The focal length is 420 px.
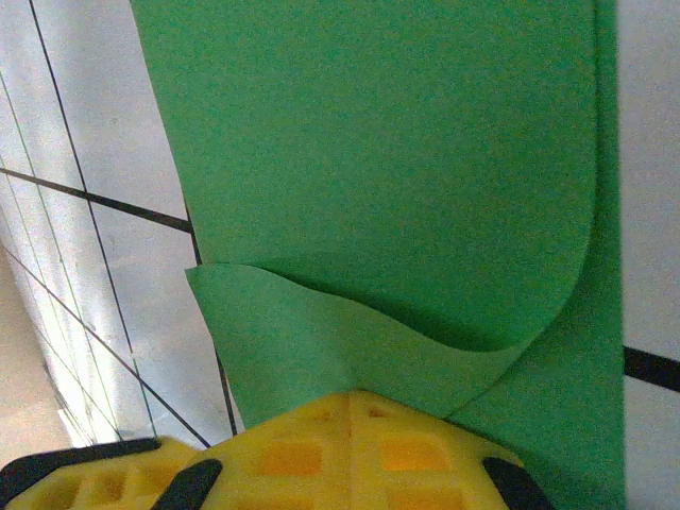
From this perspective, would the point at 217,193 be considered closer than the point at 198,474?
No

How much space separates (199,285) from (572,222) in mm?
105

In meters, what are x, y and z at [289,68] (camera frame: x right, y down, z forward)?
(-0.009, -0.035, 0.076)

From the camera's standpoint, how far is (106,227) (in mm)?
184

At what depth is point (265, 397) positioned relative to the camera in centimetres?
12.1

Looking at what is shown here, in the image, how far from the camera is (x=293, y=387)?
0.352 ft

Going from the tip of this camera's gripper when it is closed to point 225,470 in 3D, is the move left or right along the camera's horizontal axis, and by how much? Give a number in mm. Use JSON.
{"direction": "left", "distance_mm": 19}

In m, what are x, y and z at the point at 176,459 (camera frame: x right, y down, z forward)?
(-0.044, 0.054, 0.113)

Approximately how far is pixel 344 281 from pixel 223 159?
44 mm

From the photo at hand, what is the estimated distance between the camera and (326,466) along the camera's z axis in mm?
62

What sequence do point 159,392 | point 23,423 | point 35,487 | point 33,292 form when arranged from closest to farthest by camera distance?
point 35,487
point 159,392
point 33,292
point 23,423

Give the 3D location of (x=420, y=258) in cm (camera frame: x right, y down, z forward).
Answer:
(1.3, 0.0, 6.8)

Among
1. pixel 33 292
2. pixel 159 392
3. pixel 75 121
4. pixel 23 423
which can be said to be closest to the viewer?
pixel 75 121

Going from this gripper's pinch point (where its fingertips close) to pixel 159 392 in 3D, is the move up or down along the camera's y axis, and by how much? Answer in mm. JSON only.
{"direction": "down", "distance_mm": 31}

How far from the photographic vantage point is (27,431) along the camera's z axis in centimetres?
61.9

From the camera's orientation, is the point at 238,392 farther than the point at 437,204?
Yes

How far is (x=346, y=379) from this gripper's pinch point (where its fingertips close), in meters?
0.009

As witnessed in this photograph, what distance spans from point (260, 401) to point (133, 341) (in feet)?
0.39

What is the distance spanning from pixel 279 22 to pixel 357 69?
0.02m

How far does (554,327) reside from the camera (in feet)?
0.18

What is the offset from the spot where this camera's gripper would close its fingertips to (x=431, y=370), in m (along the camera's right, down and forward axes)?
(0.014, -0.015, -0.020)

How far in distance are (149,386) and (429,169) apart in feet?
0.68

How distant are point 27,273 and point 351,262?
46.9 centimetres

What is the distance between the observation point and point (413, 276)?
7.0 cm

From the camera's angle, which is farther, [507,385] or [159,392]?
[159,392]

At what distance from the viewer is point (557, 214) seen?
5.1cm

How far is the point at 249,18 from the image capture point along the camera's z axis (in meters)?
0.08
